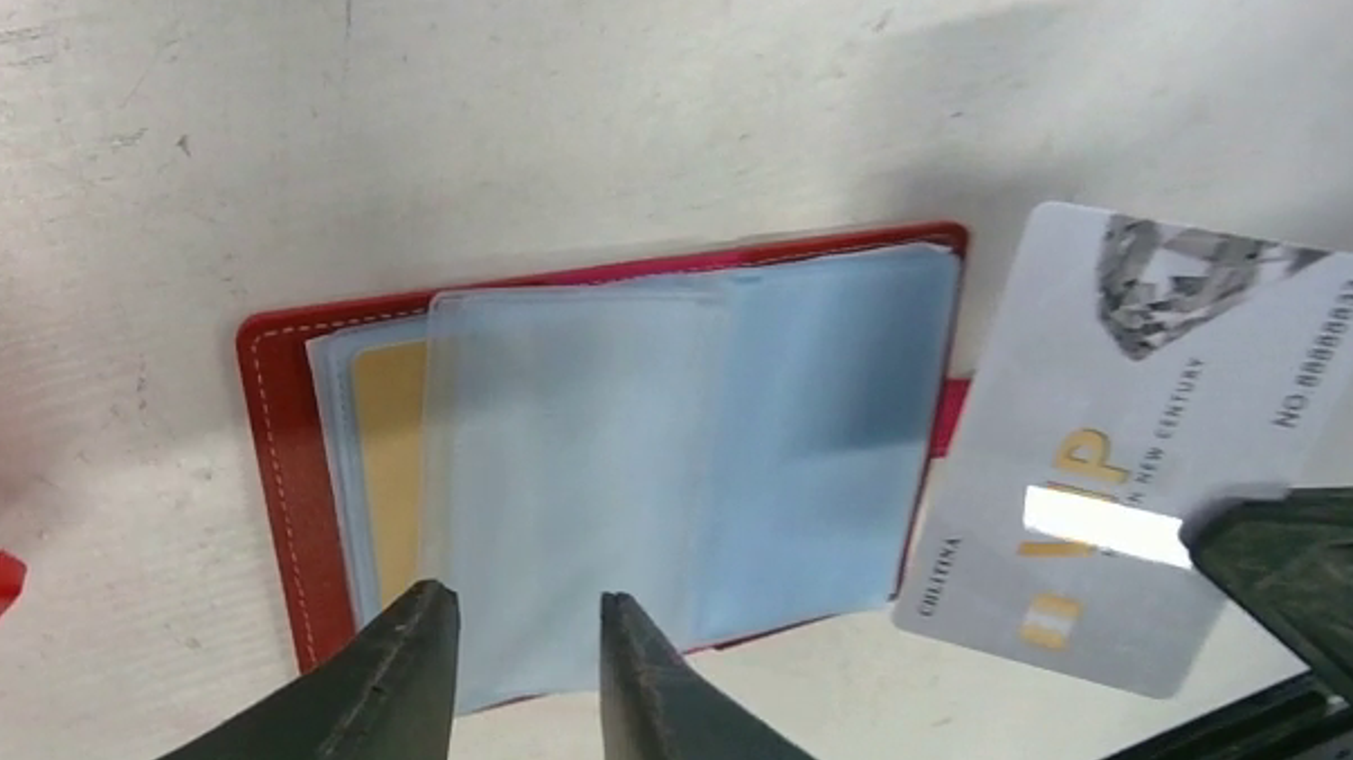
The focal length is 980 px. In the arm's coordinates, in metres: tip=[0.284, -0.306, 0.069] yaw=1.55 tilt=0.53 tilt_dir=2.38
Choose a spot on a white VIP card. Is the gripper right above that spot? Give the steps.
White VIP card: pixel (1181, 338)
Spot straight below the gripper: (436, 464)
Error right in the picture ≈ 0.108 m
Error up in the picture ≈ 0.035 m
Picture right, in the arm's axes = (cos(yaw), sin(yaw)) = (cos(1.55), sin(1.55)) = (0.021, 1.000)
Picture up, in the arm's axes = (-sin(yaw), cos(yaw)) = (-1.000, 0.021)
Move = error right * picture right + error up * picture up = 0.108 * (0.021, 1.000) + 0.035 * (-1.000, 0.021) = (-0.033, 0.109) m
Goal = tip + move = (0.284, -0.306) + (-0.033, 0.109) = (0.251, -0.197) m
Length of the move = sqrt((-0.033)^2 + 0.109^2) = 0.114 m
Lined up (within 0.02 m)? 0.114 >= 0.02, so no
